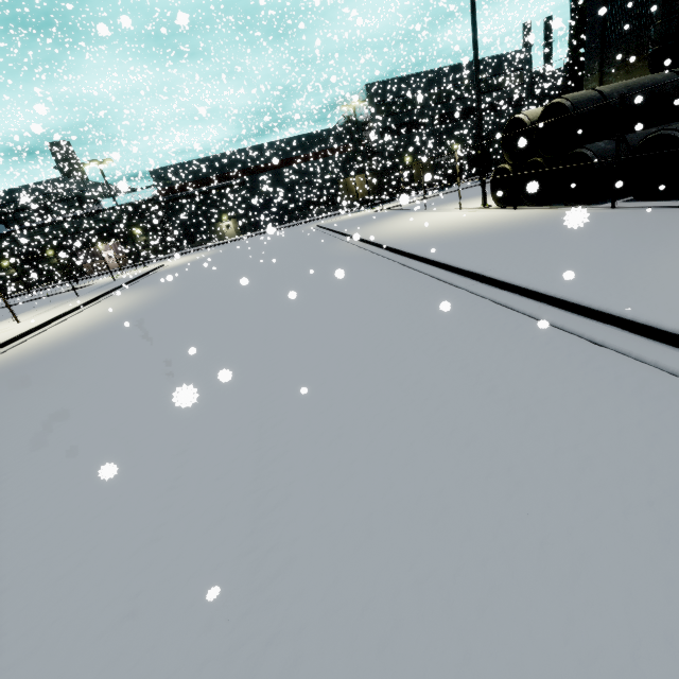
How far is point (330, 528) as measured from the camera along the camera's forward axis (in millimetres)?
2809

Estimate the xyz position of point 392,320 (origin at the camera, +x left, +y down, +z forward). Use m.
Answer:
(-1.03, -0.37, 6.69)

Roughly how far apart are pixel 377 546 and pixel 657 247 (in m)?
7.46

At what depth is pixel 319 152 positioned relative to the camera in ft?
161

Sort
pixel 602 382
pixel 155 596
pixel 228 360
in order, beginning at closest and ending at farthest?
pixel 155 596
pixel 602 382
pixel 228 360

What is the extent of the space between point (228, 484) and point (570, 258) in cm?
740

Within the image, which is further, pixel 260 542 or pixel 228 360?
pixel 228 360

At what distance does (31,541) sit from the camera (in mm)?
3465

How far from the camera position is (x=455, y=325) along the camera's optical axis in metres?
5.83

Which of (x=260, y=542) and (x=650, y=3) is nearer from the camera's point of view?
(x=260, y=542)

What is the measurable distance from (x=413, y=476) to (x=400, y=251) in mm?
9894

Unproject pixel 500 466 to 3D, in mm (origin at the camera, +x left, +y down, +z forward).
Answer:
(-1418, 1119, 2996)

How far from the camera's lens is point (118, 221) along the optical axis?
4719cm

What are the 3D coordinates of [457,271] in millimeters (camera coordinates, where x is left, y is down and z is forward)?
(-2864, -1657, 8219)

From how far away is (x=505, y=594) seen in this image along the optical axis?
211cm

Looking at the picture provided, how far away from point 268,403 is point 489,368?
304 centimetres

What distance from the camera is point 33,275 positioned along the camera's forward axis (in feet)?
39.6

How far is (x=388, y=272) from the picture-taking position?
10.4 metres

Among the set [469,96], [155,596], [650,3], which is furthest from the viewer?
[469,96]

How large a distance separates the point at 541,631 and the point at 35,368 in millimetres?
12392

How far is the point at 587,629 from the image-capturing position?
1.88m

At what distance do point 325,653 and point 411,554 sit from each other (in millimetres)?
808

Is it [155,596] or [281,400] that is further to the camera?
[281,400]
